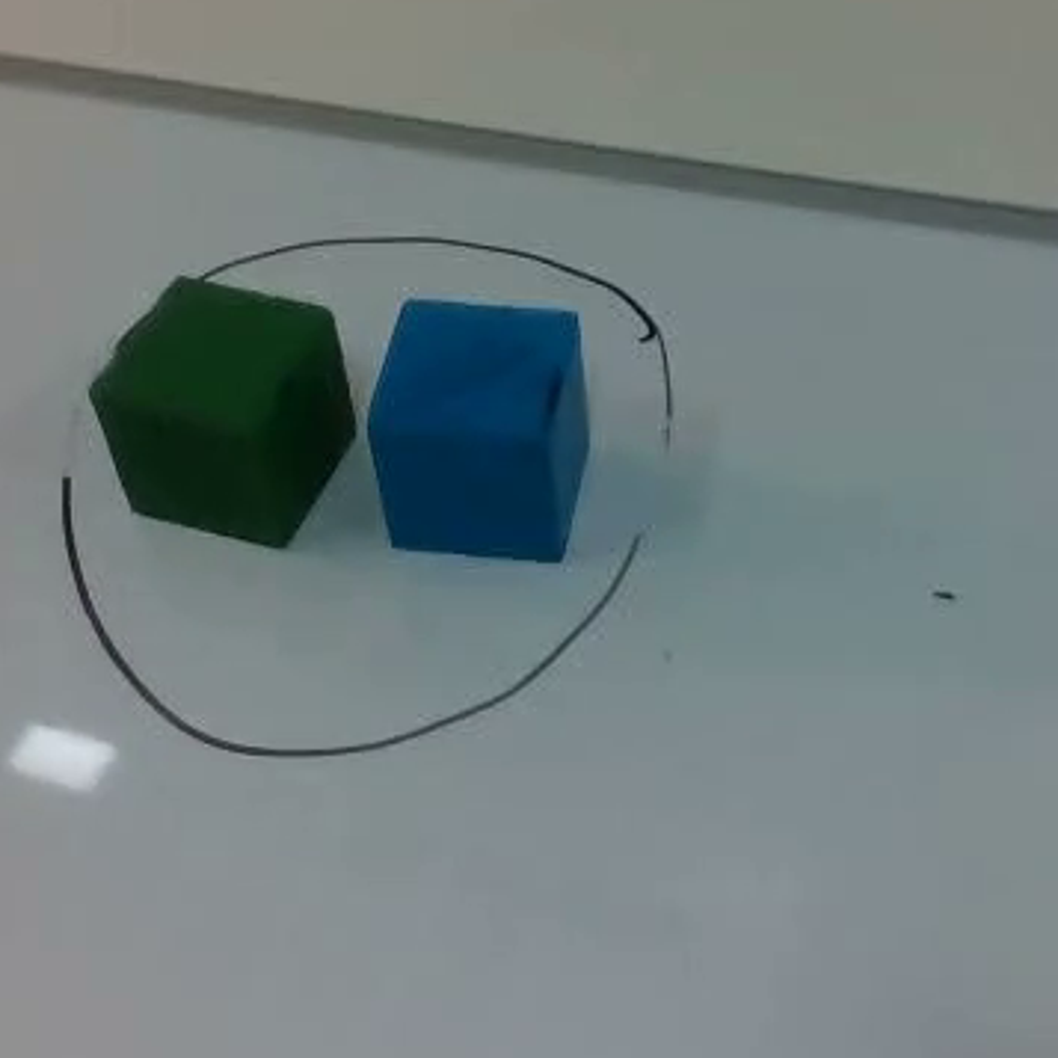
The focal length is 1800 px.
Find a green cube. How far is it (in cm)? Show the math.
Position in the image: (223, 392)
Opposite edges: (94, 382), (349, 438)
Size in the image = sqrt((349 - 94)**2 + (438 - 382)**2) = 261 px
Actual size ~ 7.3 cm
Distance from the camera = focal length * actual size / size in the image = 1800 * 7.3 / 261 = 50.3 cm
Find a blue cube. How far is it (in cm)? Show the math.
Position in the image: (478, 407)
Opposite edges: (470, 553), (487, 307)
Size in the image = sqrt((487 - 470)**2 + (553 - 307)**2) = 247 px
Actual size ~ 6.6 cm
Distance from the camera = focal length * actual size / size in the image = 1800 * 6.6 / 247 = 48.1 cm
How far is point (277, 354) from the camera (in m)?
0.48
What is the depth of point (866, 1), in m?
0.68
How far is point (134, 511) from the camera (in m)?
0.51
